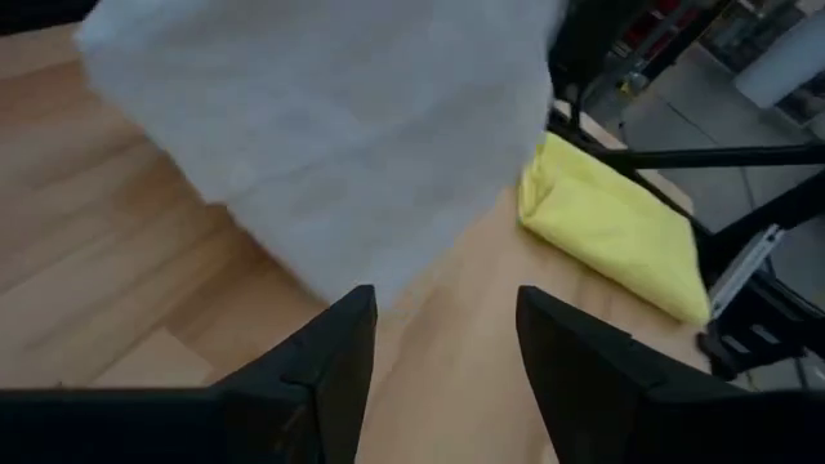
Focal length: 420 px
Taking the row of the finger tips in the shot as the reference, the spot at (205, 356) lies below it.
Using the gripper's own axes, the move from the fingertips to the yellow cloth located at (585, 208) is 8 inches right, 3 inches down and 15 inches forward.
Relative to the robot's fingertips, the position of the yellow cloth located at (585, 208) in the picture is higher.
